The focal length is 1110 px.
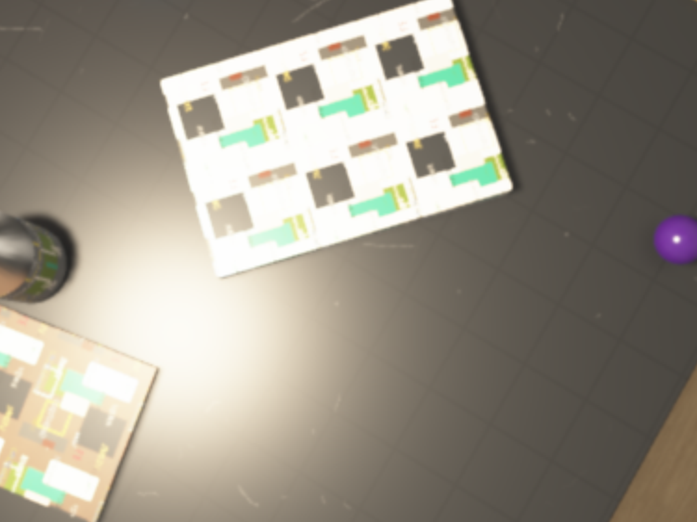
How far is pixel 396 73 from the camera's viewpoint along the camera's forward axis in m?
0.907

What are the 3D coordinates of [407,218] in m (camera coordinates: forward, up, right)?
(0.897, 0.035, 0.047)

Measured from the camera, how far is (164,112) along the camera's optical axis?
3.060 feet

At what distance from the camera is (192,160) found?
2.953 ft

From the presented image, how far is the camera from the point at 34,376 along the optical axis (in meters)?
0.899

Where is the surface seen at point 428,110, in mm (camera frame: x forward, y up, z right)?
(904, 123, 65)

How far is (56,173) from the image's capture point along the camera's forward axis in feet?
3.045

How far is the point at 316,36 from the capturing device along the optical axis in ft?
2.981

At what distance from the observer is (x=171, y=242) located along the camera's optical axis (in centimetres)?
92.4

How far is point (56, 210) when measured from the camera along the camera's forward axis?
0.926 metres

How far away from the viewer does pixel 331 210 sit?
2.944 ft

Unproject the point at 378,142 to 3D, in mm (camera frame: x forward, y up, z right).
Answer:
(902, 97, 24)
